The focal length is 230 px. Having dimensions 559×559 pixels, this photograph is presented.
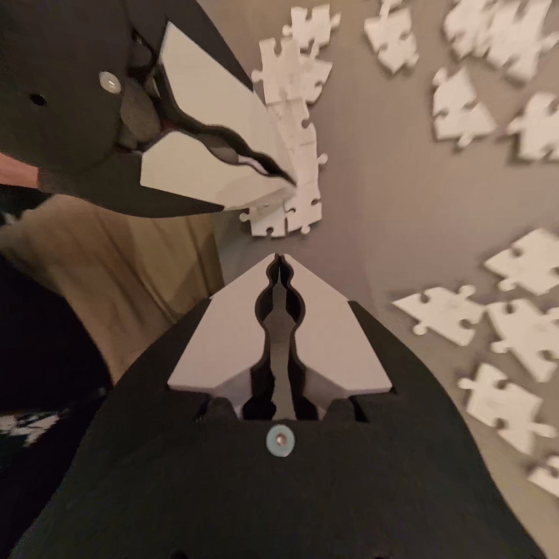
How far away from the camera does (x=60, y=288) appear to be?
236 mm

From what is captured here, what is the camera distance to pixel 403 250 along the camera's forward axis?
0.140 m

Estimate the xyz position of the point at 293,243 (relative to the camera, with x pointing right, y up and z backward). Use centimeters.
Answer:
(1.0, 2.5, -16.3)

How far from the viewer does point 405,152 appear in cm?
14.3

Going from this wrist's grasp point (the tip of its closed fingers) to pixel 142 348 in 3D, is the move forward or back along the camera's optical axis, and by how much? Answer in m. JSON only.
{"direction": "forward", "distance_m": 0.095}

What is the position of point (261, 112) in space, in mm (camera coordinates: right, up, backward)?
(-10, 87, -123)

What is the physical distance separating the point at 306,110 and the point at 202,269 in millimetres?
204

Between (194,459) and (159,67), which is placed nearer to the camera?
(194,459)

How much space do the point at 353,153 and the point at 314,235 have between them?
0.192 ft

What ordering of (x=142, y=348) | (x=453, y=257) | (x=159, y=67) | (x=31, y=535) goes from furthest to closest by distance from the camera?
(x=142, y=348), (x=453, y=257), (x=159, y=67), (x=31, y=535)

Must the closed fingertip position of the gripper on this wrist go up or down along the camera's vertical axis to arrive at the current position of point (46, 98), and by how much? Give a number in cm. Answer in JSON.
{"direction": "up", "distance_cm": 4.5}

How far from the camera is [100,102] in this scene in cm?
8.6

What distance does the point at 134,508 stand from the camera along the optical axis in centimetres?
4.1

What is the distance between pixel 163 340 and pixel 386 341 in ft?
0.241

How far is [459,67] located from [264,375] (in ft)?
0.652

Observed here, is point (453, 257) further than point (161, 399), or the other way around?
point (453, 257)

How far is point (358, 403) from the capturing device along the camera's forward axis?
61mm

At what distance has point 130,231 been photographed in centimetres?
26.1

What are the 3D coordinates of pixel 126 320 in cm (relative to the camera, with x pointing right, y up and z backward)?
(-16.1, -4.4, -24.7)

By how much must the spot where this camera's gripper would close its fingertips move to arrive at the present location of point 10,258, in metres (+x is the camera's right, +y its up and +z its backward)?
(-0.292, 0.008, -0.101)

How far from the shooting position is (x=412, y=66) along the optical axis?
0.145 meters

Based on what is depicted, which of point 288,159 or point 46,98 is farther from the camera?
point 288,159

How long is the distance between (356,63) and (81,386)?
12.29 inches

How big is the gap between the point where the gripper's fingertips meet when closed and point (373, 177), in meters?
0.077

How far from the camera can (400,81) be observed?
0.147 metres

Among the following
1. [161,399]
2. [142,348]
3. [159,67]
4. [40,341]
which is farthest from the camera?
[142,348]

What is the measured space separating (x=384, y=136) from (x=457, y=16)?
0.074 m
